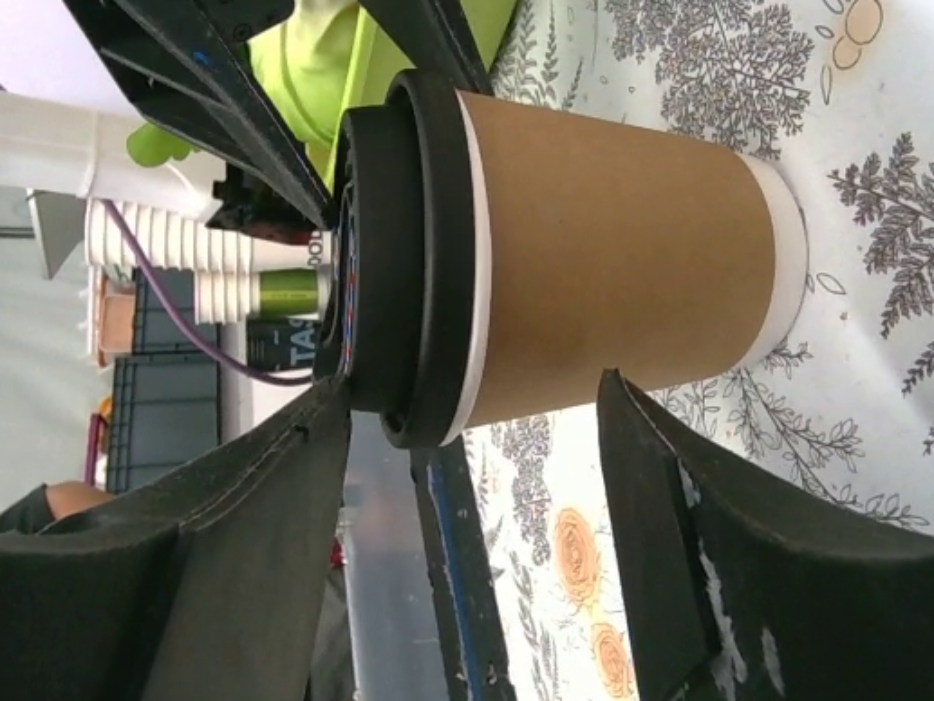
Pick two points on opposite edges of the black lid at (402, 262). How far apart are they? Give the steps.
Real span ≈ 7.8 cm
Edges: (385, 429), (422, 75)
Apparent span = √((422 - 385)² + (429 - 75)²) = 356 px
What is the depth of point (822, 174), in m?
0.171
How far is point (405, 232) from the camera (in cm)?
13.6
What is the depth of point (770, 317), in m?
0.177
